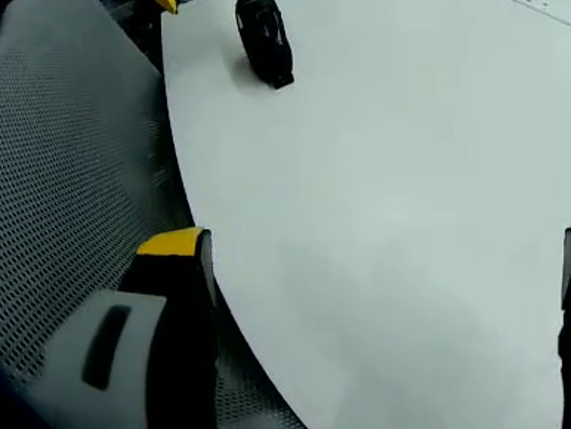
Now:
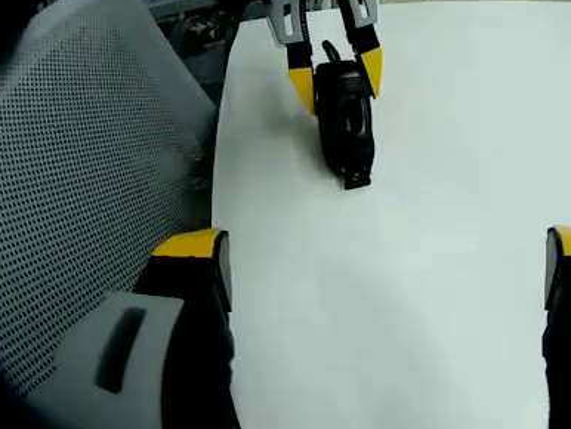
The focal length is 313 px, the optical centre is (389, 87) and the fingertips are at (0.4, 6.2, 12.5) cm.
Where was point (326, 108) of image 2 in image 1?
[247, 24]
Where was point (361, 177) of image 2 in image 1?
[285, 76]
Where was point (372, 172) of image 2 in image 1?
[293, 73]
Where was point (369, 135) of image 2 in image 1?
[285, 42]
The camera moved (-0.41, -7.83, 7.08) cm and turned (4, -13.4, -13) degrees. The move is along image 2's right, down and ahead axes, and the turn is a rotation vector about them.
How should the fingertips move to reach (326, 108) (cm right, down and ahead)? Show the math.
In image 1: (247, 24)
Lens distortion: too large to triangulate
Depth by eye ≈ 26.3 cm
Right of the camera = (x − centre x) × depth ÷ focal length = (326 − 389) × 26.3 ÷ 313 = -5.3 cm
Down from the camera = (y − centre y) × depth ÷ focal length = (108 − 87) × 26.3 ÷ 313 = 1.8 cm
Offset = (right, down, depth) − fingertips = (-5.3, 1.8, 26.3) − (0.4, 6.2, 12.5) = (-5.7, -4.4, 13.8) cm
Would the fingertips close on that exact spot? no
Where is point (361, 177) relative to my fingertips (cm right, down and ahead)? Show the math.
In image 1: (285, 76)
Lens distortion: small
Corrected for the turn = (285, 76) rotated by (-4, 13.4, 13) degrees = (364, 84)
Parallax in y = 84 − 177 = -93 px
Pixels from centre = 84 − 87 = -3 px
Depth = (focal length × move down − pixels from centre × move ahead) ÷ parallax = (313 × (-7.83) − (-3) × 7.08) ÷ (-93) = (-2450.79 − (-21.24)) ÷ (-93) = -2429.55 ÷ (-93) = 26.1 cm
Right of the camera ≈ -2.4 cm
Down from the camera ≈ 7.8 cm
Offset = (right, down, depth) − fingertips = (-2.4, 7.8, 26.1) − (0.4, 6.2, 12.5) = (-2.8, 1.6, 13.6) cm
Would the fingertips close on that exact spot? no
